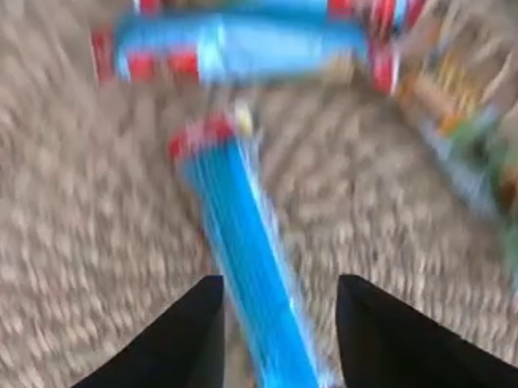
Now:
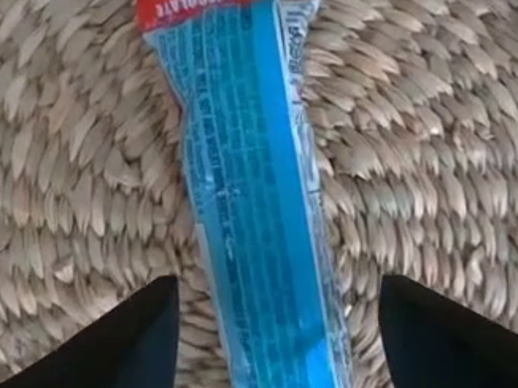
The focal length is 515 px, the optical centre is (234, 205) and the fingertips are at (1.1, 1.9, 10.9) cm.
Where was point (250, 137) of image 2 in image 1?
[237, 213]
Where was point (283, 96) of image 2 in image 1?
[250, 189]
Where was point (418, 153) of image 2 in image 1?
[336, 203]
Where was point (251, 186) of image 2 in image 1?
[242, 240]
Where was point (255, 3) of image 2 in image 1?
[227, 142]
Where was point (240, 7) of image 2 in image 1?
[220, 144]
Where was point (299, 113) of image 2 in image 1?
[261, 195]
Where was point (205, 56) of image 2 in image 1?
[207, 171]
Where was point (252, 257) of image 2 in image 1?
[249, 279]
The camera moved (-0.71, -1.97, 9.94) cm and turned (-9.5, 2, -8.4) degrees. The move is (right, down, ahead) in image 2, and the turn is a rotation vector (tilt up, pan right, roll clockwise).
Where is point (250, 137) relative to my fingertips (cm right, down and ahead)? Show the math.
Match in image 1: (237, 213)
Lens distortion: small
Without the rotation = (237, 213) rotated by (9.5, -2, 8.4) degrees = (224, 126)
Shift in x = 224 - 250 = -26 px
Pixels from centre = 224 - 234 = -10 px
Depth = (focal length * move right - pixels from centre * move ahead) / shift = (515 * (-0.71) - (-10) * 9.94) / (-26) = (-365.65 - (-99.4)) / (-26) = -266.25 / (-26) = 10.2 cm
Right of the camera = (x - centre x) * depth / focal length = (250 - 234) * 10.2 / 515 = 0.3 cm
Down from the camera = (y - centre y) * depth / focal length = (137 - 205) * 10.2 / 515 = -1.3 cm
Offset = (right, down, depth) - fingertips = (0.3, -1.3, 10.2) - (1.1, 1.9, 10.9) = (-0.8, -3.2, -0.7) cm
Between the fingers? no
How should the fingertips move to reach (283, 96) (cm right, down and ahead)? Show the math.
Match in image 1: (250, 189)
Lens distortion: small
Without the rotation = (250, 189) rotated by (9.5, -2, 8.4) degrees = (241, 104)
Shift in x = 241 - 283 = -42 px
Pixels from centre = 241 - 234 = 7 px
Depth = (focal length * move right - pixels from centre * move ahead) / shift = (515 * (-0.71) - 7 * 9.94) / (-42) = (-365.65 - 69.58) / (-42) = -435.23 / (-42) = 10.4 cm
Right of the camera = (x - centre x) * depth / focal length = (283 - 234) * 10.4 / 515 = 1.0 cm
Down from the camera = (y - centre y) * depth / focal length = (96 - 205) * 10.4 / 515 = -2.2 cm
Offset = (right, down, depth) - fingertips = (1.0, -2.2, 10.4) - (1.1, 1.9, 10.9) = (-0.1, -4.1, -0.5) cm
Between the fingers? no
